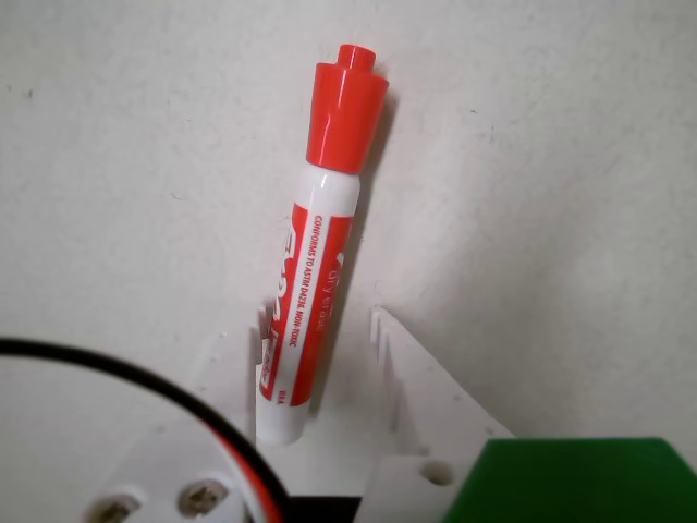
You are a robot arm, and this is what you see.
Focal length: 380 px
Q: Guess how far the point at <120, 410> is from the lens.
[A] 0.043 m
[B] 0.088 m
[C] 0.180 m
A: [C]
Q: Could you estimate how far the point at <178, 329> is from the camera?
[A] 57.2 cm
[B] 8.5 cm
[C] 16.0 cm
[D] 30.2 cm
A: [C]
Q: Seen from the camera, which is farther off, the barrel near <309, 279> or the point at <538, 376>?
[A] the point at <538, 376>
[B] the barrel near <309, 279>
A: [A]
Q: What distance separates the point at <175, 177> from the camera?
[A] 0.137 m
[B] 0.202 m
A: [A]
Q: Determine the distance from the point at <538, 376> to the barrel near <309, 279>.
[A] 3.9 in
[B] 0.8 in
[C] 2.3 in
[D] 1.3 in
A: [A]
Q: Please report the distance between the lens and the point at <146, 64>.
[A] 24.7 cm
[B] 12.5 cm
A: [B]
